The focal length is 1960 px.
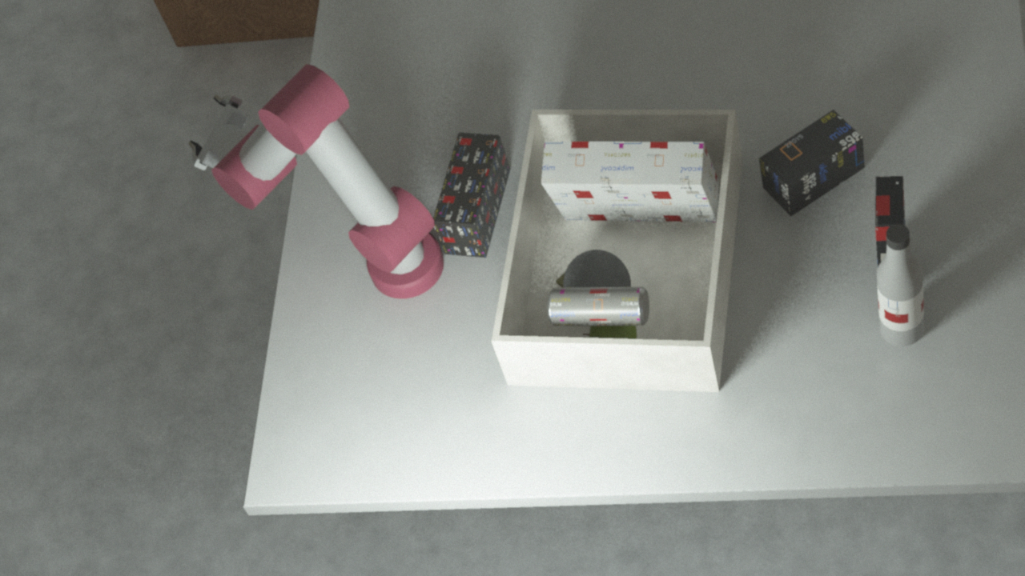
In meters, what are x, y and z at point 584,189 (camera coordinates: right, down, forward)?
(0.101, -0.139, 2.766)

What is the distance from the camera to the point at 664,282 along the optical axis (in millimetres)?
2828

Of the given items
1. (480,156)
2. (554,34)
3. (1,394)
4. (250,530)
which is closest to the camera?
(480,156)

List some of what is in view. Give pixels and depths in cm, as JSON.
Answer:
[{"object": "bottle", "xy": [900, 290], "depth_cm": 258.6}, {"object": "can", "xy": [598, 306], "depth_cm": 268.3}]

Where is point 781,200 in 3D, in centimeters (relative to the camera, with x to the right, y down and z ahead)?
(38.9, -12.7, 284.8)

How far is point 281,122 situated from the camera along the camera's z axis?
8.751ft

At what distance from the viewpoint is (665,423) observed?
270.3cm

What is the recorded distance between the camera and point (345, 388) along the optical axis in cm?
283.4

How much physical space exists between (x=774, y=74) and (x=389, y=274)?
66.8cm

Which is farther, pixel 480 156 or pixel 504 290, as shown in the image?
pixel 480 156

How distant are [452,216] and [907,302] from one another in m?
0.67

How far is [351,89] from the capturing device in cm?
314.5

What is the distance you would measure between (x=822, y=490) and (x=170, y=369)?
1.83 meters

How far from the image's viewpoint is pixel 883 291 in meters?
2.61

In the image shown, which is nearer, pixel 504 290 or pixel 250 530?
pixel 504 290

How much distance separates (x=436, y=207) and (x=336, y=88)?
0.35 m

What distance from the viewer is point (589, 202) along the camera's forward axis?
282.6 cm

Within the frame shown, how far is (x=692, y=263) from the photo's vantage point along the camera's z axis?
2.84m
